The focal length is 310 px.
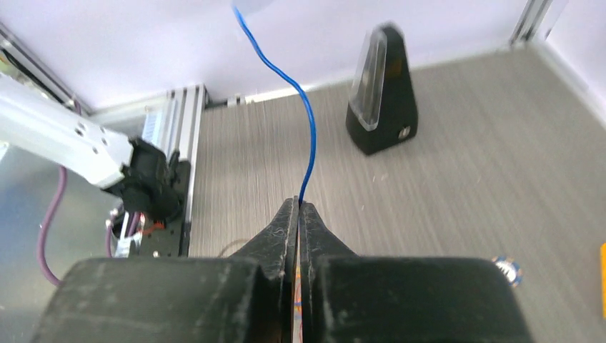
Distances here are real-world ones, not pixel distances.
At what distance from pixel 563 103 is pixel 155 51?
0.777 metres

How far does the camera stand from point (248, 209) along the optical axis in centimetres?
52.1

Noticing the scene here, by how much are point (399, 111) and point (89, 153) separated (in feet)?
1.407

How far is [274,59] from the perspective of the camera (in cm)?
67.3

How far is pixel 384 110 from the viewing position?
46.9 cm

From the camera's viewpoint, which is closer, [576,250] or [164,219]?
[576,250]

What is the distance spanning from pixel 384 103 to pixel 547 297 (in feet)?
1.078

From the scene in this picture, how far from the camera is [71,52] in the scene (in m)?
0.609

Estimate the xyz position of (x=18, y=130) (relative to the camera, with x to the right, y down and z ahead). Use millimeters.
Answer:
(-304, -45, 325)

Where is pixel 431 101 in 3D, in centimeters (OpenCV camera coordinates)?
(24.1, -13.4, 58.4)

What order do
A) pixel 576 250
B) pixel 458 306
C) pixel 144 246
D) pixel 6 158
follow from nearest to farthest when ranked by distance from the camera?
pixel 458 306, pixel 576 250, pixel 144 246, pixel 6 158

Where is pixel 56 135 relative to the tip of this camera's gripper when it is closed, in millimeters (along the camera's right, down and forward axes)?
(-278, -59, 197)

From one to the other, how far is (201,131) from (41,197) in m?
0.337

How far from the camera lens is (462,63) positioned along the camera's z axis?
2.051ft

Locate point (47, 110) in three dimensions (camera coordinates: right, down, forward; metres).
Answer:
(-0.290, -0.070, 0.345)

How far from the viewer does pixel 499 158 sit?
1.632ft

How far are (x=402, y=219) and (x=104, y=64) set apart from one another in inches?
26.03

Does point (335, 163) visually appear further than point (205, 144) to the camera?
No

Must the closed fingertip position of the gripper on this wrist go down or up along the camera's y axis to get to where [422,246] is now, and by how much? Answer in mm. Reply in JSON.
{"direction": "down", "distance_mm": 89}

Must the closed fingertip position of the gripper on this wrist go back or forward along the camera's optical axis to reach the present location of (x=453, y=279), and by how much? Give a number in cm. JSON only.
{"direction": "back", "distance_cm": 11.6}

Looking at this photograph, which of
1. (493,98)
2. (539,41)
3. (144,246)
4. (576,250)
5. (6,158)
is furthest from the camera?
(6,158)

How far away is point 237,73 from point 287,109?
6.42 inches

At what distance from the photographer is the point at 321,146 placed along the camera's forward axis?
568 mm

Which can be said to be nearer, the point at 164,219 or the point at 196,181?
the point at 164,219

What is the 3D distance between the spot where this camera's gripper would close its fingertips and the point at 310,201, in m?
0.362

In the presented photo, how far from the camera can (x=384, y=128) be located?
0.499 m

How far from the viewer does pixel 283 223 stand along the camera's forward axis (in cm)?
11.0
